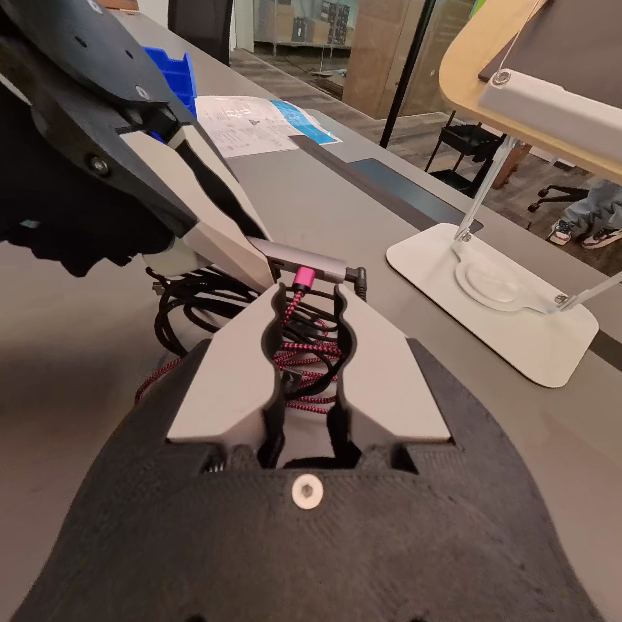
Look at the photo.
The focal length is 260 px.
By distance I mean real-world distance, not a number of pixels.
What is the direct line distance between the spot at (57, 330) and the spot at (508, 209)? Roughly 104.8 in
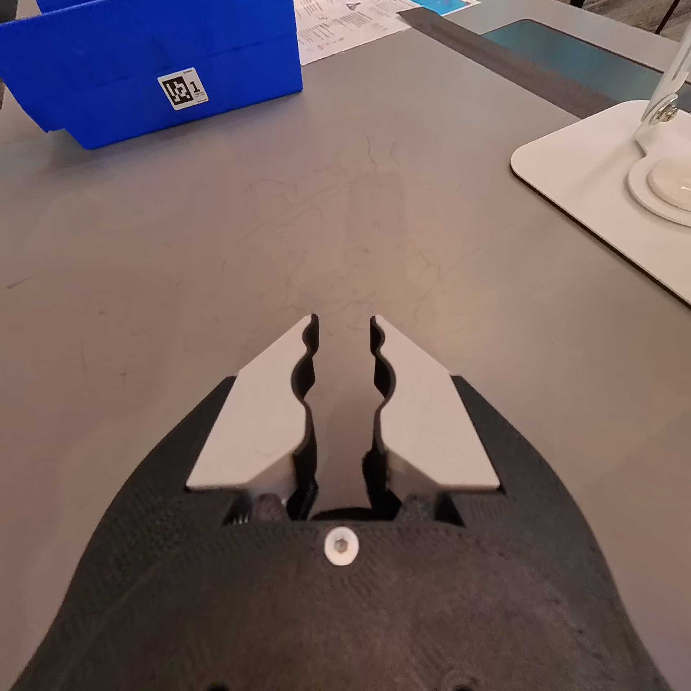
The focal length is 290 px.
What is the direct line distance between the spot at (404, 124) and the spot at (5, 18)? Roughly 87.2 in
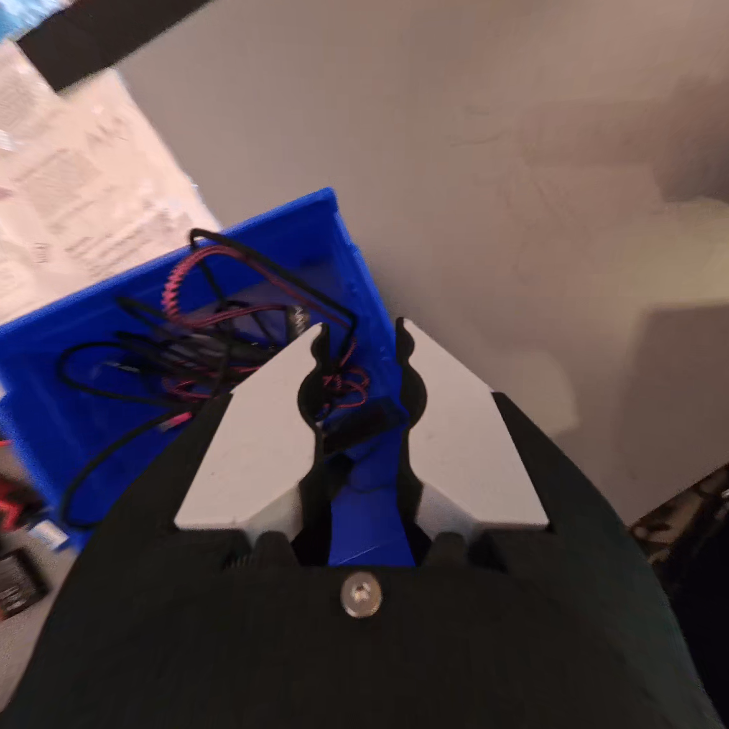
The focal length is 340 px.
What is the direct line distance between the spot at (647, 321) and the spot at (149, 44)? Roughly 18.4 in
